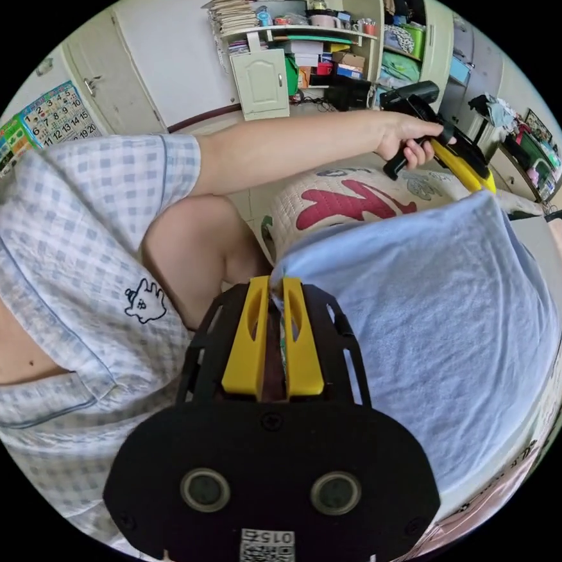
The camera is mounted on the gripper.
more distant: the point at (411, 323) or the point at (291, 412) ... The point at (411, 323).
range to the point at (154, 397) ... 16.5cm.
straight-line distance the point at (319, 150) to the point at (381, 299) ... 19.2cm.
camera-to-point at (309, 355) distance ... 7.0cm.
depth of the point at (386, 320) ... 12.4cm.
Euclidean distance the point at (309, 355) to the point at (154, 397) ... 22.9cm.
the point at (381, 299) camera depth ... 12.8cm.
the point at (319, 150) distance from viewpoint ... 19.0cm.
